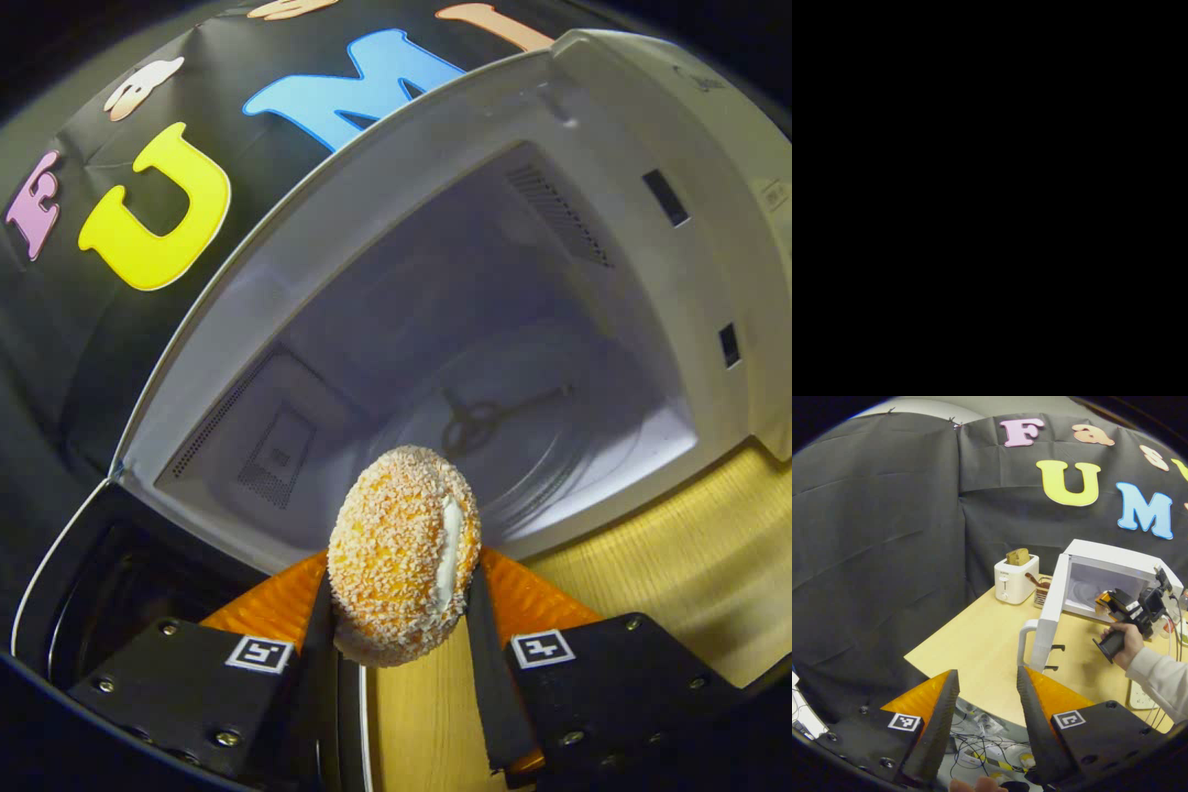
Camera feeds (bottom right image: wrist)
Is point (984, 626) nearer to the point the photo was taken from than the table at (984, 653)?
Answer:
Nope.
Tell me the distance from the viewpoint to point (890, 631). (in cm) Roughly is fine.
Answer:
Roughly 79 centimetres.
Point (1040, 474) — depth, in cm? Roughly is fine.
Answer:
It's roughly 73 centimetres from the lens.
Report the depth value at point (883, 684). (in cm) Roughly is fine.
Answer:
76 centimetres or so.
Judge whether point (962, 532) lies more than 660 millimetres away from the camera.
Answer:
Yep.
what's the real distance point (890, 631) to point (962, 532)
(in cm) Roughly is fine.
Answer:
About 79 centimetres, straight-line.
